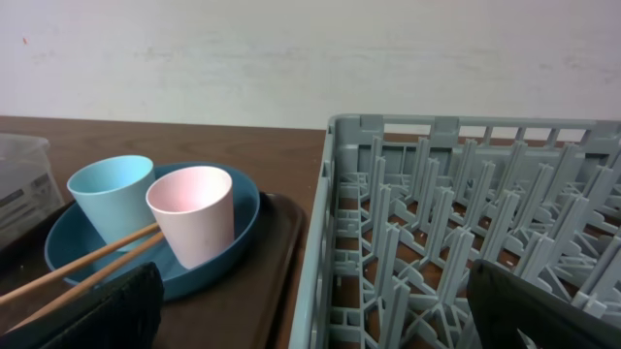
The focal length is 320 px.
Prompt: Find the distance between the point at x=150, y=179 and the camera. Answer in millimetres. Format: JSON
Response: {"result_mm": 305}

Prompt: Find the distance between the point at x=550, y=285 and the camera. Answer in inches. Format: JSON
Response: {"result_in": 10.7}

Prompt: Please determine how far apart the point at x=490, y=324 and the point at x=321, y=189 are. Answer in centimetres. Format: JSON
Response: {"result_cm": 17.2}

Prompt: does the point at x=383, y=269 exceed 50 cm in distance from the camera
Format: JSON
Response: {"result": false}

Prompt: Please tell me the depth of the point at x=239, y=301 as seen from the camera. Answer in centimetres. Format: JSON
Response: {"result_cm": 28.0}

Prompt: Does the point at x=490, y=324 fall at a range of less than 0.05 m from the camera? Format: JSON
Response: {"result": false}

